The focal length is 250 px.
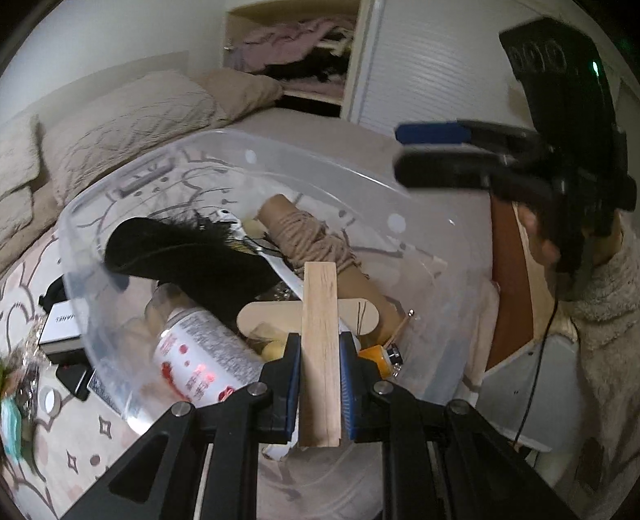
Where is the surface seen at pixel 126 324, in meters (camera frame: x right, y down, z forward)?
(-0.301, 0.094, 0.294)

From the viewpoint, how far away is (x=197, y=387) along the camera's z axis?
12.9 centimetres

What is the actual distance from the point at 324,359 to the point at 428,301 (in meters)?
0.30

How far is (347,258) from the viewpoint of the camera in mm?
262

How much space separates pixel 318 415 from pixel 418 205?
0.19 m

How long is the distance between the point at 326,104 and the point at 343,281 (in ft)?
3.35

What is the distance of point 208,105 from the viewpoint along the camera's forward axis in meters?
0.76

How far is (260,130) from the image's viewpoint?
2.648ft

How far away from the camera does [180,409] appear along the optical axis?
6.0cm

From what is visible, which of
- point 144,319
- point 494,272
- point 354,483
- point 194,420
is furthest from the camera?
point 494,272

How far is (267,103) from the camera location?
971 millimetres

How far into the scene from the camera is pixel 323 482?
0.636ft

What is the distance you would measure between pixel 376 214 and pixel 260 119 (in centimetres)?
89.7

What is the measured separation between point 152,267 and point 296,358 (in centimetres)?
16.6

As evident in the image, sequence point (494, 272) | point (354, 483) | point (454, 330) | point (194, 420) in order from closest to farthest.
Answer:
point (194, 420)
point (454, 330)
point (354, 483)
point (494, 272)

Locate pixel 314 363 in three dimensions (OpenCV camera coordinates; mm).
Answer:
(-3, 48, 110)

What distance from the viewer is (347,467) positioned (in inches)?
8.19

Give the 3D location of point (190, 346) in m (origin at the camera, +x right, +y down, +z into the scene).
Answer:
(-0.084, 0.055, 0.140)

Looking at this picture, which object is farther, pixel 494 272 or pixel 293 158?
pixel 494 272

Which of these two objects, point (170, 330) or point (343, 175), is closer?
point (170, 330)

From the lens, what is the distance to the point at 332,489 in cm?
18.8

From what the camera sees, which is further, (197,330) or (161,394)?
(161,394)

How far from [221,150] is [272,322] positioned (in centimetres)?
25.5
